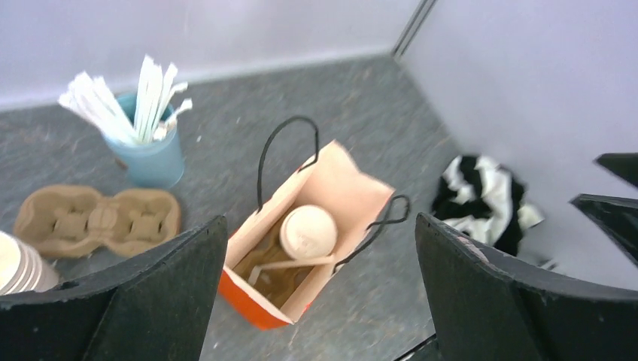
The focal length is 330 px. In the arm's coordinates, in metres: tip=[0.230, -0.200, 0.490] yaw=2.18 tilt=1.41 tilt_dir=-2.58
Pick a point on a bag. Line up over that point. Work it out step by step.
Bag: at (329, 184)
Going straight down, the gripper lands at: (263, 301)
Error right in the picture ≈ 0.092 m
Error up in the picture ≈ 0.187 m
Picture right, in the arm's axes = (cos(yaw), sin(yaw)) = (cos(2.18), sin(2.18)) = (-0.572, 0.820)
Picture up, in the arm's axes = (-sin(yaw), cos(yaw)) = (-0.820, -0.572)
Move = error right × picture right + error up × picture up = 0.092 × (-0.572, 0.820) + 0.187 × (-0.820, -0.572) = (-0.206, -0.032) m
Target = tip + move = (0.230, -0.200) + (-0.206, -0.032) = (0.024, -0.232) m
Length of the move = √((-0.206)² + (-0.032)²) = 0.208 m
Already lined up (within 0.02 m)? 0.208 ≥ 0.02, so no
